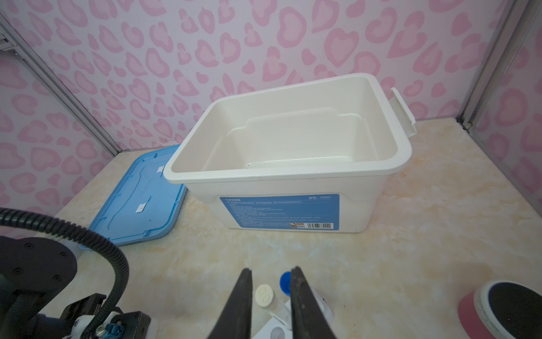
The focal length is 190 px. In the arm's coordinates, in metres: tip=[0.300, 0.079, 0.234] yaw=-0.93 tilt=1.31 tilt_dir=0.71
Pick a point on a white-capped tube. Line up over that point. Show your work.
White-capped tube: pixel (265, 296)
Spot straight below the gripper: below the picture
Offset right in the picture ≈ -0.017 m
Offset up in the picture ≈ 0.012 m
Picture right, in the arm's axes = (cos(yaw), sin(yaw)) = (cos(-0.93), sin(-0.93)) = (0.598, -0.802)
Picture up, in the arm's axes = (-sin(yaw), cos(yaw)) = (0.802, 0.598)
Move = offset right × picture right + offset up × picture up = -0.017 × (0.598, -0.802) + 0.012 × (0.802, 0.598) = (-0.001, 0.021) m
New position = tip + move = (0.300, 0.079) + (-0.001, 0.021) = (0.299, 0.100) m
Distance to move = √((-0.001)² + 0.021²) = 0.021 m
Lined up to begin with (within 0.02 m)? 0.021 ≥ 0.02, so no
